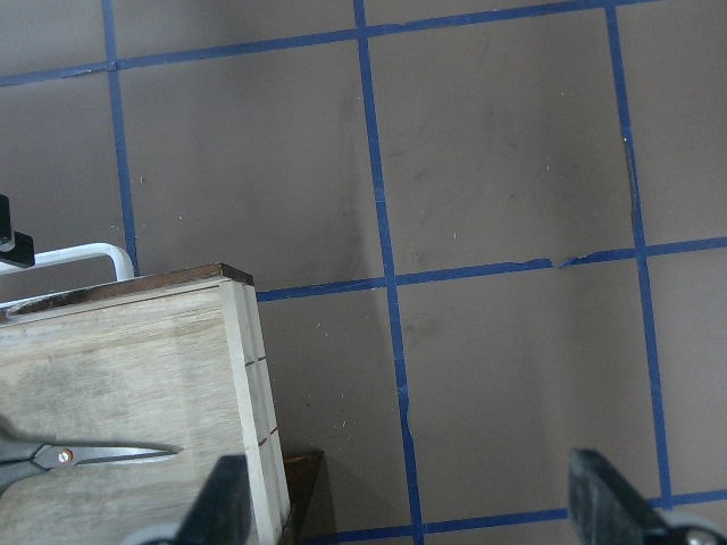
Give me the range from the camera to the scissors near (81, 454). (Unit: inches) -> 14.3 inches
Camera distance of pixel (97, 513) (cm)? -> 37.9 centimeters
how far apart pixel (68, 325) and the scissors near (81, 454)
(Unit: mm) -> 90 millimeters
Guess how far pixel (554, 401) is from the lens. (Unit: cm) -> 49.5 centimeters
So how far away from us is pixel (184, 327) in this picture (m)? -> 0.362 meters
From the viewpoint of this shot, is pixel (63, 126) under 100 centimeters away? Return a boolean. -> True
